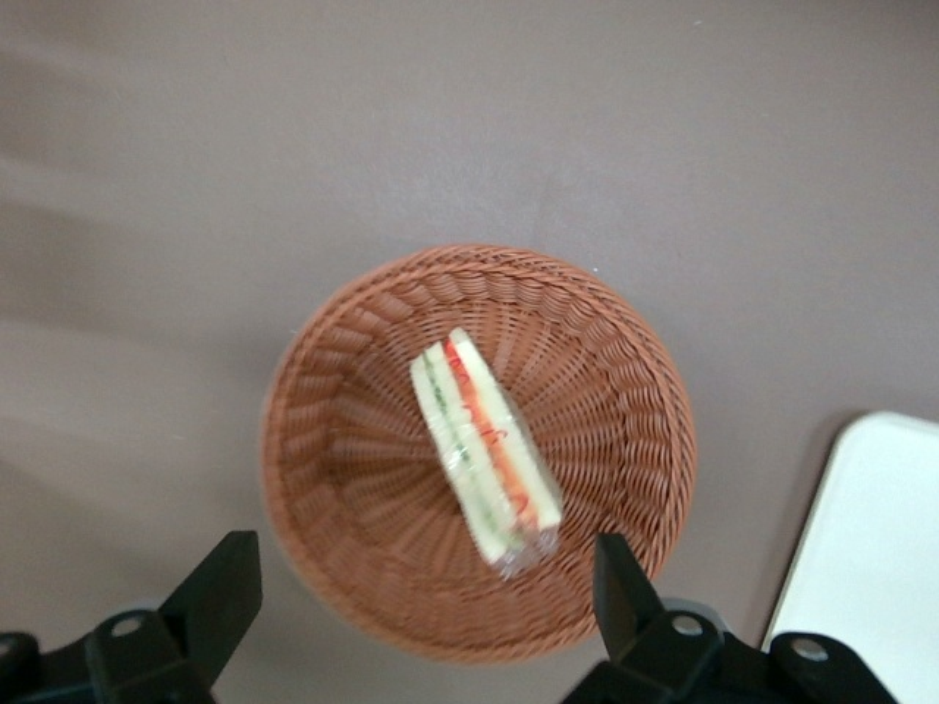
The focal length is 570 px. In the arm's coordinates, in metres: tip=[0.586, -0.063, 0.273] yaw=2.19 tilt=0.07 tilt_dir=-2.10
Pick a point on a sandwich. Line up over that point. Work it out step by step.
Sandwich: pixel (484, 448)
Going straight down, the gripper lands at: (460, 411)
Gap right in the image ≈ 0.014 m
Gap up in the image ≈ -0.018 m
Image right, in the arm's axes = (cos(yaw), sin(yaw)) = (cos(2.19), sin(2.19)) = (-0.580, 0.814)
Image up, in the arm's axes = (-sin(yaw), cos(yaw)) = (-0.814, -0.580)
Move = gap right * image right + gap up * image up = 0.014 * (-0.580, 0.814) + (-0.018) * (-0.814, -0.580) = (0.007, 0.022) m
New position = tip + move = (0.586, -0.063) + (0.007, 0.022) = (0.593, -0.041) m
Length of the move = sqrt(0.007^2 + 0.022^2) = 0.023 m
Lined up to begin with (within 0.02 m)? 0.023 >= 0.02, so no
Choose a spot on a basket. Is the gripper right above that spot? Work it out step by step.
Basket: pixel (616, 376)
Going straight down, the gripper lands at: (460, 411)
Gap right in the image ≈ 0.108 m
Gap up in the image ≈ 0.014 m
Image right, in the arm's axes = (cos(yaw), sin(yaw)) = (cos(2.19), sin(2.19)) = (-0.580, 0.814)
Image up, in the arm's axes = (-sin(yaw), cos(yaw)) = (-0.814, -0.580)
Move = gap right * image right + gap up * image up = 0.108 * (-0.580, 0.814) + 0.014 * (-0.814, -0.580) = (-0.074, 0.080) m
New position = tip + move = (0.586, -0.063) + (-0.074, 0.080) = (0.512, 0.017) m
Length of the move = sqrt((-0.074)^2 + 0.080^2) = 0.109 m
Lined up (within 0.02 m)? 0.109 >= 0.02, so no
